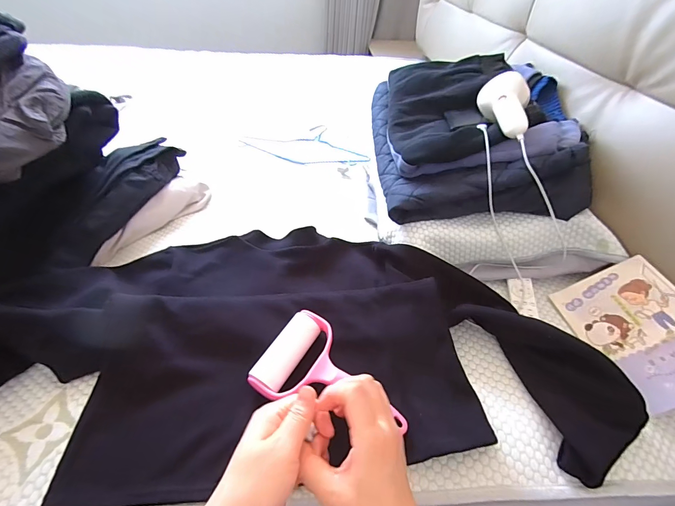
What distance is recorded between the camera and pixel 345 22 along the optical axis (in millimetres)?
1950

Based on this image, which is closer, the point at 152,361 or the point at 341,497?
the point at 341,497

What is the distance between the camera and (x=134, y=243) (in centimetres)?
64.8

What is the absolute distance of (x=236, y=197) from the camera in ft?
2.603

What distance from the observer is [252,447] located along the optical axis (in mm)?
267

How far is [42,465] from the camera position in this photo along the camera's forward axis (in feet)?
1.247

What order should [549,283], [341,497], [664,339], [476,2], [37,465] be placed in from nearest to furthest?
[341,497] → [37,465] → [664,339] → [549,283] → [476,2]

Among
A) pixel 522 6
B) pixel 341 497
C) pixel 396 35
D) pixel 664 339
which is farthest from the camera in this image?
pixel 396 35

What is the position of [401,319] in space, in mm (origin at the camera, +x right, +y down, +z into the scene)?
(90, 93, 484)

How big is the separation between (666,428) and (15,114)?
949mm

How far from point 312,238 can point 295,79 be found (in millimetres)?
1074

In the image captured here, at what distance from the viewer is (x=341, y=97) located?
1412 mm

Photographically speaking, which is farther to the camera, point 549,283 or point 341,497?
point 549,283

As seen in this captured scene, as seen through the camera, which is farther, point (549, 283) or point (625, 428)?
point (549, 283)

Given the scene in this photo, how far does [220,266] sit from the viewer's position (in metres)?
0.604

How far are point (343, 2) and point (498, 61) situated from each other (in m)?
1.456

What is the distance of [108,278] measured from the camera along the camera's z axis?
0.536 meters

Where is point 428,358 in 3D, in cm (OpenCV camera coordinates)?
(12.0, 13.9, 45.8)

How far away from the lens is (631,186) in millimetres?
557

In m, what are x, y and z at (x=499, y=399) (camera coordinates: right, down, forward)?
(0.208, 0.188, 0.447)

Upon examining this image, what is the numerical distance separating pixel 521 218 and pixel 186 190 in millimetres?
640

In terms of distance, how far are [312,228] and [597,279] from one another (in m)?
0.477

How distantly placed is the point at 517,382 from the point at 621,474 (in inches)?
5.30
